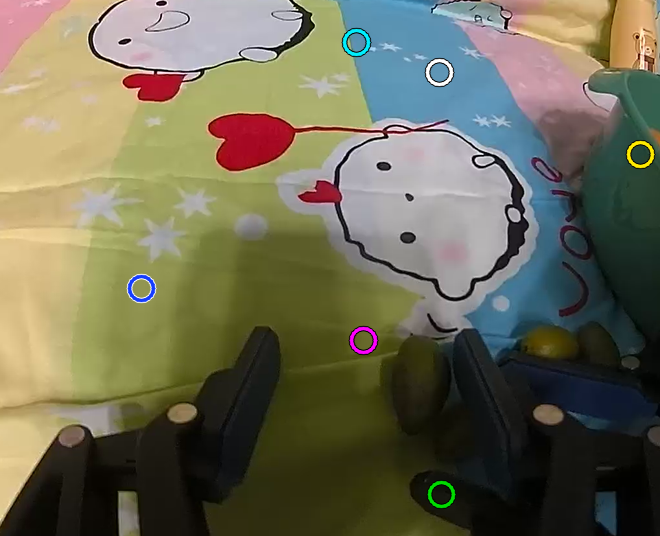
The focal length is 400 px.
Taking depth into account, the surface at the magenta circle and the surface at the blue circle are 8 centimetres apart.
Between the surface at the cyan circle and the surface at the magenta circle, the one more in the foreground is the surface at the magenta circle.
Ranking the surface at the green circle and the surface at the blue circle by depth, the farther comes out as the surface at the blue circle.
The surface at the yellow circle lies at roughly 13 centimetres from the camera.
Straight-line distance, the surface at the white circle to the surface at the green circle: 26 centimetres.
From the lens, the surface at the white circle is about 25 centimetres away.
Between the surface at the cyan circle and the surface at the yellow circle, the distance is 20 centimetres.
